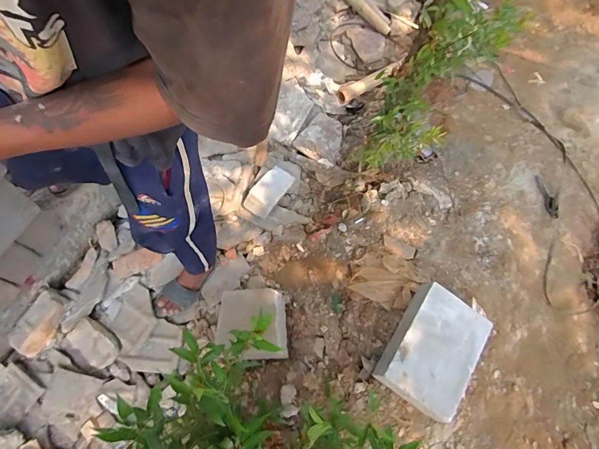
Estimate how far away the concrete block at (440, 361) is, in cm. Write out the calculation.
Edges: (463, 301), (409, 402)
Real span ≈ 31.6 cm
Apparent span = √((463 − 409)² + (402 − 301)²) = 115 px
Focal length ≈ 360 px
Distance = focal length × real span ÷ apparent span = 360 × 31.6 ÷ 115 = 98.9 cm
